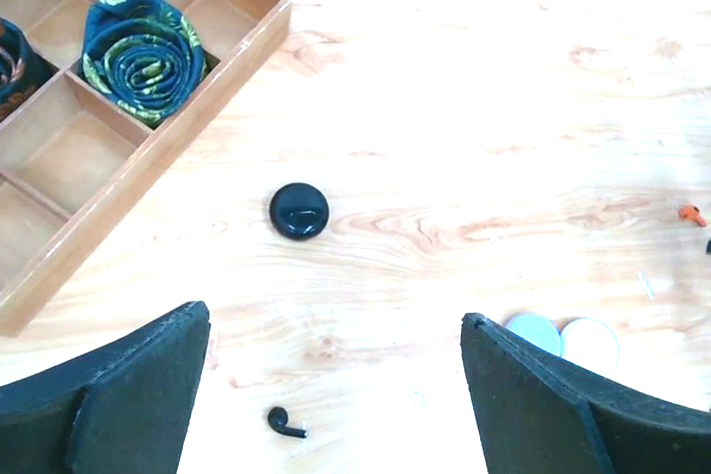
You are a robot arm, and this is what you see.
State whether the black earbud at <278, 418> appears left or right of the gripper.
Left.
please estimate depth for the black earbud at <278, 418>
34.6 centimeters.
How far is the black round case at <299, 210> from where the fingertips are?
23.9 centimeters.
